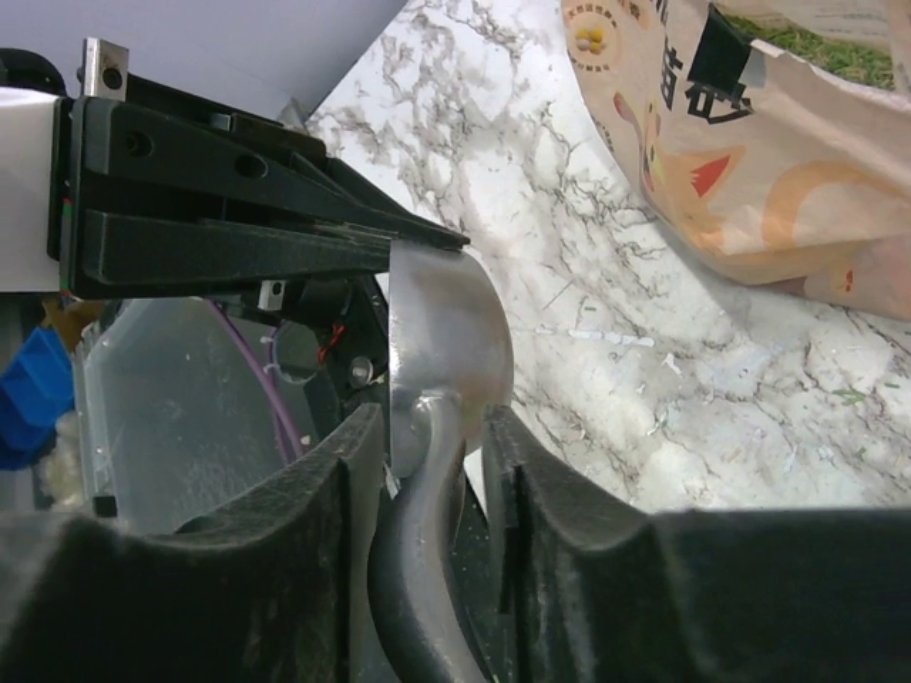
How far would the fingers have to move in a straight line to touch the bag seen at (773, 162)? 0.176 m
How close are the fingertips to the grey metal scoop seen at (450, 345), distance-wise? 0.026 m
